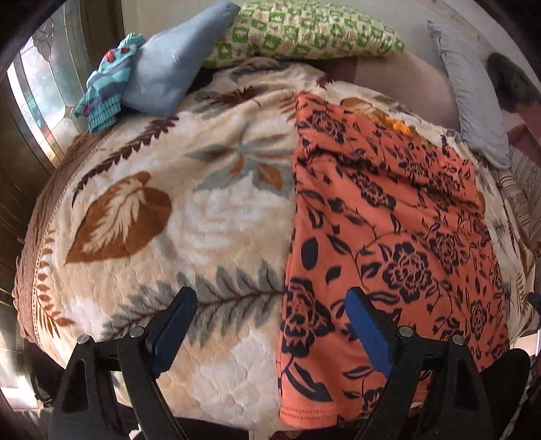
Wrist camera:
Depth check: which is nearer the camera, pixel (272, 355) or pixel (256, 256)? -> pixel (272, 355)
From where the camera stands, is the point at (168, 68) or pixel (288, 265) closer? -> pixel (288, 265)
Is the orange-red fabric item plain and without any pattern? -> No, it bears a dark floral pattern.
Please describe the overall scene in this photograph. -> The photograph shows a bed or similar soft surface covered with a cream fabric printed with brown and grey leaves, with an orange-red garment or cloth bearing a dark floral pattern laid on top. Several pillows, including blue-grey ones and a green and white patterned one, are arranged along the far edge, and a blue checked cloth lies at the upper left. Dark gripper fingers extend into the view from the bottom.
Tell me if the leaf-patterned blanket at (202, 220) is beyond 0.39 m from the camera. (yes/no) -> no
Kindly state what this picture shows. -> The picture shows an orange-red fabric item with a dark floral pattern spread over a leaf-printed cream cover, with pillows behind it and black gripper fingers in the foreground.
